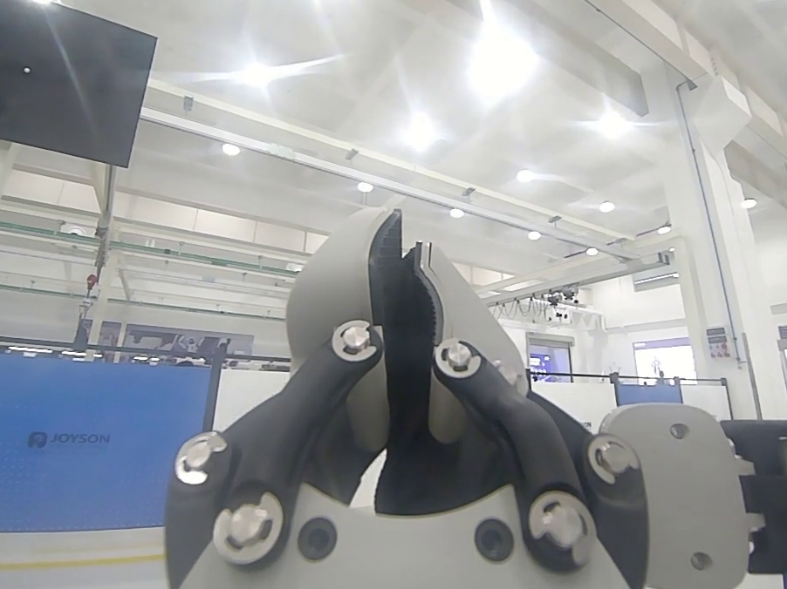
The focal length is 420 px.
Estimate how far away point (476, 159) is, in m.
6.40
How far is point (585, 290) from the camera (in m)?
8.30
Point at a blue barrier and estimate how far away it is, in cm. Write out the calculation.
Position in the image: (37, 443)
Endpoints: (53, 531), (66, 359)
Apparent size = √((66 − 53)² + (531 − 359)²) = 172 px
True size ≈ 94.9 cm
Depth = focal length × true size / apparent size = 420 × 94.9 / 172 = 231.7 cm
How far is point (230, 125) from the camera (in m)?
3.97
